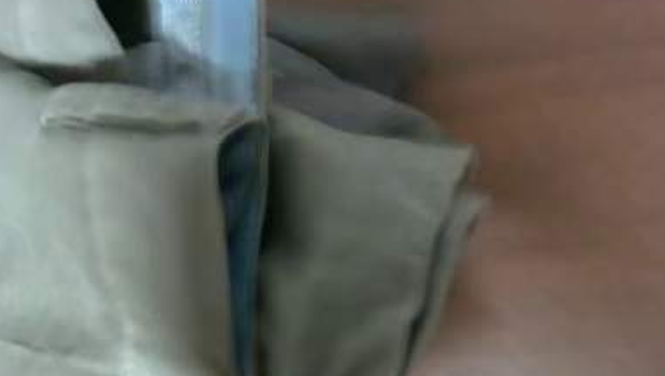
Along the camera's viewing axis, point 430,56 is 0.221 meters out.
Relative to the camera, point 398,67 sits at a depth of 0.224 meters.
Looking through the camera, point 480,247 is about 0.209 meters away.
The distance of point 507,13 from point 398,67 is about 0.041 meters.
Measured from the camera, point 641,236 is 0.196 meters away.
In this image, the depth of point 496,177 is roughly 0.211 meters.
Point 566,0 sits 0.209 meters from the camera.
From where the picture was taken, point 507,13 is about 0.214 meters away.
